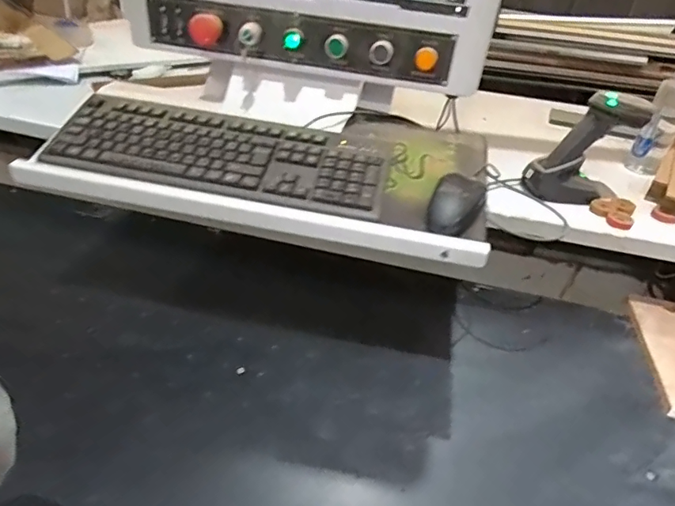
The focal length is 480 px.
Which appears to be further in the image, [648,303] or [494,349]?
[648,303]

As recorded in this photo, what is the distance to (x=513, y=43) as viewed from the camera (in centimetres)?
184.3

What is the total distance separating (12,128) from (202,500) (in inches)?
24.99

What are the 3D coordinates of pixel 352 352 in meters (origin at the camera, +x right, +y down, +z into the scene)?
(0.020, 0.134, 0.648)

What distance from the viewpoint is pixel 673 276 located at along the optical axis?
96.0 centimetres

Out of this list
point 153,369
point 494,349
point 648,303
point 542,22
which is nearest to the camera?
point 153,369

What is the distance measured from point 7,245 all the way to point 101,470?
1.747ft

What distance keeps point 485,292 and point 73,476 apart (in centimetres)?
60.9

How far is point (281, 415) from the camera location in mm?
564

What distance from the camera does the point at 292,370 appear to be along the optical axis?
24.27 inches

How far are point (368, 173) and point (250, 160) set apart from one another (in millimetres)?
150

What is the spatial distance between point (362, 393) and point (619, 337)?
41.5 cm

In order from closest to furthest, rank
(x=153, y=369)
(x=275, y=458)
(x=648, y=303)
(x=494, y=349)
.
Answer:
(x=275, y=458) → (x=153, y=369) → (x=494, y=349) → (x=648, y=303)

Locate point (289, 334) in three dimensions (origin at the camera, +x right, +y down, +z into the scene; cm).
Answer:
(-6.6, 11.1, 65.3)

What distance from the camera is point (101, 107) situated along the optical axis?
626 millimetres

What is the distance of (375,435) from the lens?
55.4 cm

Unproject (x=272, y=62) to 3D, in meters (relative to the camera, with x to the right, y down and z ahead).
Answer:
(-0.096, -0.281, 0.711)

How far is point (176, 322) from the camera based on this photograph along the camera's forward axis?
25.72 inches

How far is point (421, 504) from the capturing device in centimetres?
49.2

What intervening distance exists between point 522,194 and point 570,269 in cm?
35.2

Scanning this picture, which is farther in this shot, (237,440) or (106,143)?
(106,143)

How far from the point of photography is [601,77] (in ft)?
5.889
